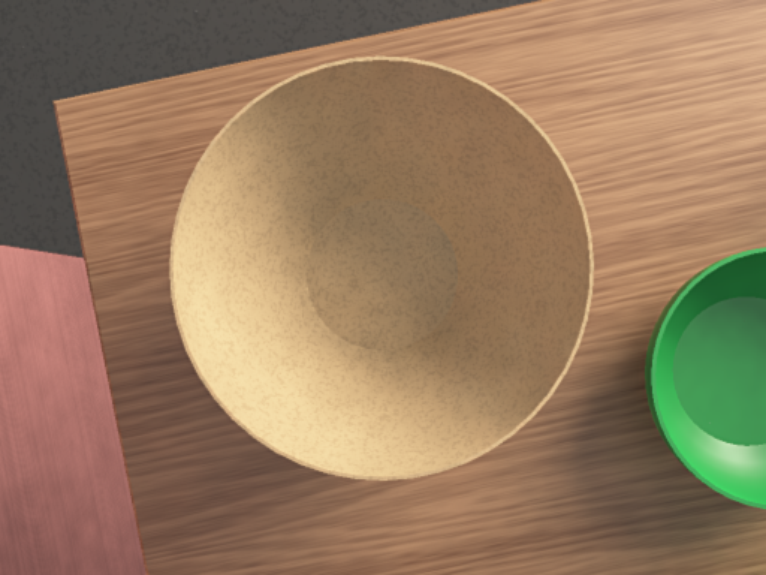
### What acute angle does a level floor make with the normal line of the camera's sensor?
89 degrees

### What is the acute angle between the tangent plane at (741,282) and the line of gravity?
52 degrees

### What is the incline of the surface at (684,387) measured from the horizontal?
0 degrees

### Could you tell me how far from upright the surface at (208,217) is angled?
25 degrees

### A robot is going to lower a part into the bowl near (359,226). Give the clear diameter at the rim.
152 mm

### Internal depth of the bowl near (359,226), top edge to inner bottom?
66 mm

